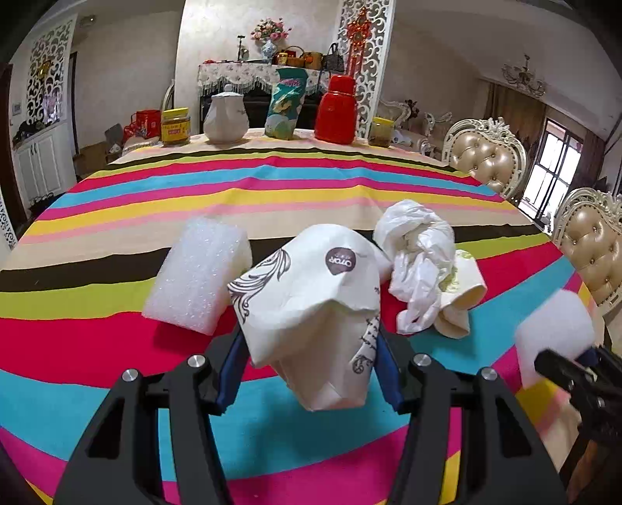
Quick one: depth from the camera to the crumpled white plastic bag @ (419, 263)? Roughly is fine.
The depth is 0.18 meters.

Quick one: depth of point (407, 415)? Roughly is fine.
The depth is 0.13 meters.

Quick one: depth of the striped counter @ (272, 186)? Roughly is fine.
The depth is 0.37 meters.

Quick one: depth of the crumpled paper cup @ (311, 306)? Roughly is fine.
The depth is 0.08 meters.

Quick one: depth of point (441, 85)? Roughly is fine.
The depth is 2.98 meters.

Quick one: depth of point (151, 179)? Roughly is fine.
The depth is 0.36 meters.

